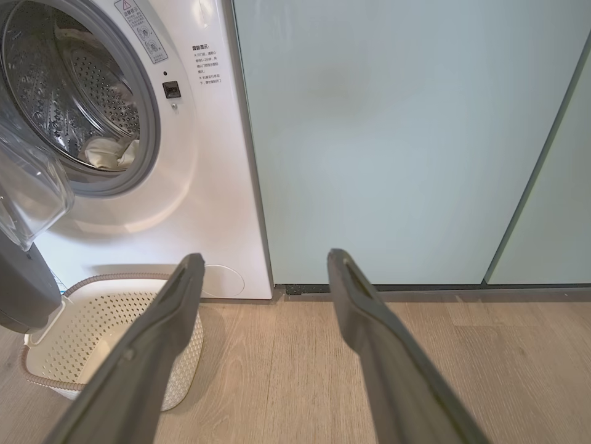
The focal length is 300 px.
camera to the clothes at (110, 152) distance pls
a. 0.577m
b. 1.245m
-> a
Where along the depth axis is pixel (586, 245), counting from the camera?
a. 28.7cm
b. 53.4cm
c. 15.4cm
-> b
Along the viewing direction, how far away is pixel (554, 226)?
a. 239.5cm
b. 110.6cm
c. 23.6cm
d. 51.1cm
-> d
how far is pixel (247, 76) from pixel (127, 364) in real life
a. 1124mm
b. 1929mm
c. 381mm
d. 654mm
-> c
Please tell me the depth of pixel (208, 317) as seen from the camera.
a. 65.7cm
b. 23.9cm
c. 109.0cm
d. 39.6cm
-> a
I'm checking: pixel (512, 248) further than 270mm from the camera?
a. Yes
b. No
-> a
